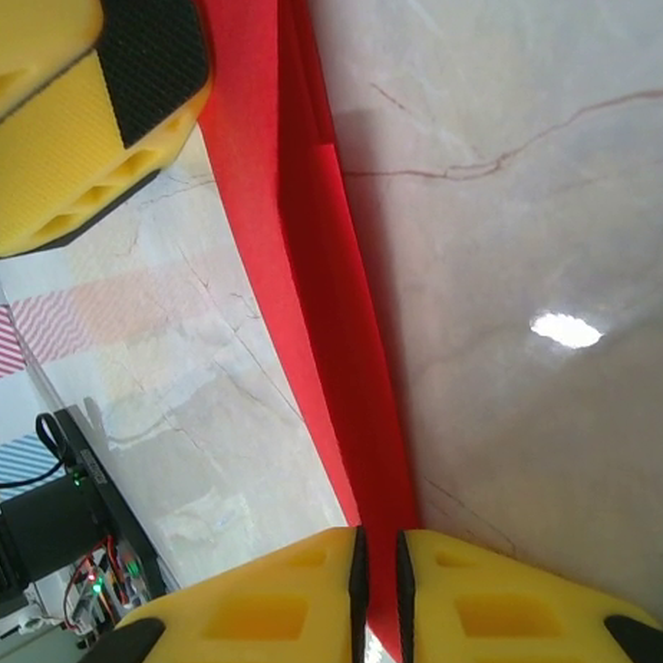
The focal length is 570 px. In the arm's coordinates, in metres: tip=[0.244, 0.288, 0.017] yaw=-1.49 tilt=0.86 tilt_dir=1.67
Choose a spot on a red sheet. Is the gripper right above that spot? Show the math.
Red sheet: pixel (267, 121)
Going straight down, the gripper lands at: (386, 554)
Gap right in the image: about -0.030 m
Gap up in the image: about 0.066 m
Image right, in the arm's axes = (cos(yaw), sin(yaw)) = (cos(-1.49), sin(-1.49)) = (0.081, -0.997)
Image up, in the arm's axes = (-sin(yaw), cos(yaw)) = (0.997, 0.081)
Move = gap right * image right + gap up * image up = -0.030 * (0.081, -0.997) + 0.066 * (0.997, 0.081) = (0.063, 0.035) m
Target = tip + move = (0.244, 0.288) + (0.063, 0.035) = (0.307, 0.323) m
Length of the move = sqrt(0.063^2 + 0.035^2) = 0.072 m
Lined up (within 0.02 m)? 0.072 >= 0.02, so no
